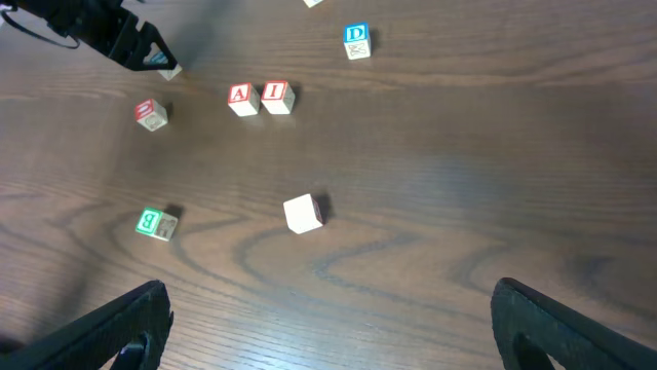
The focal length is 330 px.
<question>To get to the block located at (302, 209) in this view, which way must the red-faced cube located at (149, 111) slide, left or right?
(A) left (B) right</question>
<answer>B</answer>
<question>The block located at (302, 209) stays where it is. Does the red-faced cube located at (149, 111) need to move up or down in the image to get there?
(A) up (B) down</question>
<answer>B</answer>
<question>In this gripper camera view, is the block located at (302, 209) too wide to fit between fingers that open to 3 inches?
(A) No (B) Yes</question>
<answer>A</answer>
